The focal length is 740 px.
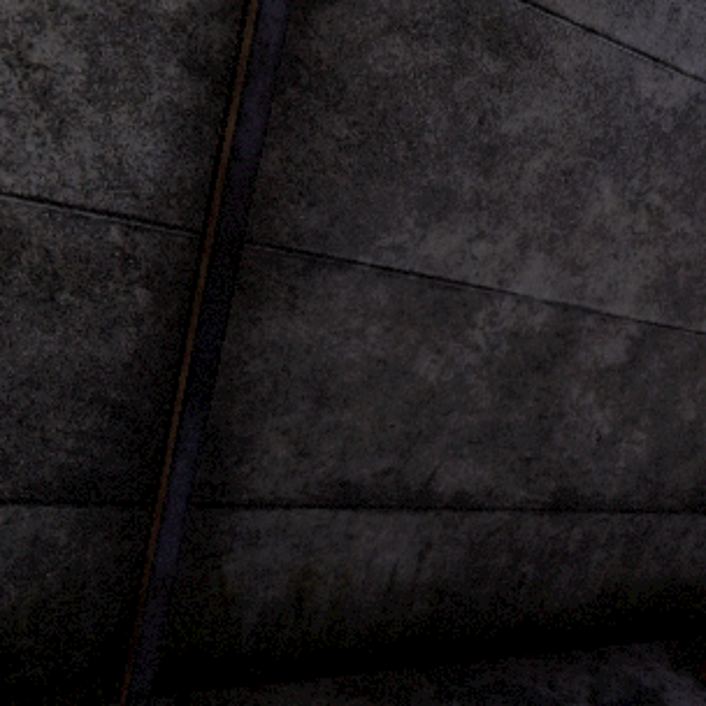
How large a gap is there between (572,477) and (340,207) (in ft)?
7.77

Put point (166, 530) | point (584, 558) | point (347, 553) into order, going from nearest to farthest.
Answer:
point (166, 530) → point (347, 553) → point (584, 558)

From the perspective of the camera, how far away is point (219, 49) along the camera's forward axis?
307 cm

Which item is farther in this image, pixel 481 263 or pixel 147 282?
pixel 481 263

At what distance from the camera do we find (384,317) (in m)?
3.74

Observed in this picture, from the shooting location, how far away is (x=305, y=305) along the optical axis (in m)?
3.57

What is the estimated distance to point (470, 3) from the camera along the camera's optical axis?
335 centimetres

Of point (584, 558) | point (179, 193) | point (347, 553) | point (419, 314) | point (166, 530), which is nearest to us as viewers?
point (179, 193)

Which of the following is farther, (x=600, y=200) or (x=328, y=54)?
(x=600, y=200)

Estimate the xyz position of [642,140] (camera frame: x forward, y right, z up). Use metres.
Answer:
(3.93, 1.57, 1.13)

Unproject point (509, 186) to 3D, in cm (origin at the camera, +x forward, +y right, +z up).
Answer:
(374, 81, 83)

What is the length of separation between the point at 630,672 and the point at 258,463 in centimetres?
337

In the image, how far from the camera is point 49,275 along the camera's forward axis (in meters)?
3.13

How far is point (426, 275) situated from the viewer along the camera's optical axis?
3742mm

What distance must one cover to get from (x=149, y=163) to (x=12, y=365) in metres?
1.00

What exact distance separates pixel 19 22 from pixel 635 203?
302 cm

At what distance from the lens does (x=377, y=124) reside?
3.39m

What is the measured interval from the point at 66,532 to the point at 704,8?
4093 millimetres

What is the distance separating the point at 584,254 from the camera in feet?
13.3

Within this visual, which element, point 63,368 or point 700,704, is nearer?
point 63,368

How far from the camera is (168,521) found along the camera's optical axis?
3.41 m

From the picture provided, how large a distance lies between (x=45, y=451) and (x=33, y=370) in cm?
38

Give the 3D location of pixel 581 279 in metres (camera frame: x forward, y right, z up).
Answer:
(4.10, 1.30, 0.40)
